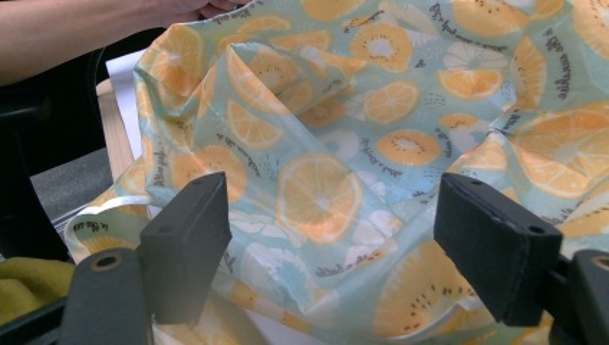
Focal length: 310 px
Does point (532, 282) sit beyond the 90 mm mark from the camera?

no

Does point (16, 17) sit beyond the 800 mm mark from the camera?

no

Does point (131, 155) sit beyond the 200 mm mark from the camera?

yes

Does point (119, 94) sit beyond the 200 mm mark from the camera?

yes

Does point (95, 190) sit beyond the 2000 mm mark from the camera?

no

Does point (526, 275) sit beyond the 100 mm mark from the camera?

no

